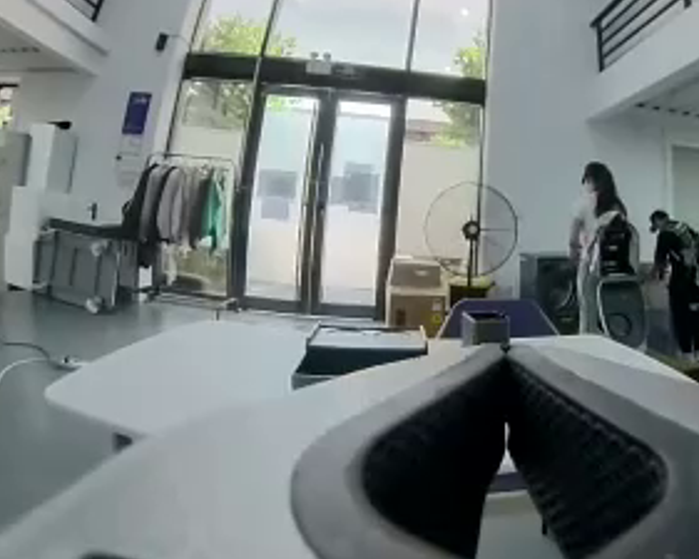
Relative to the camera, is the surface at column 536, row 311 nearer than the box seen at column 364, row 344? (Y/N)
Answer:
N
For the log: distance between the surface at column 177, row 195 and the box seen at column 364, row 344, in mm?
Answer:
3567 mm
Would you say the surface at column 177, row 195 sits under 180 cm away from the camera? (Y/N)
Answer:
N
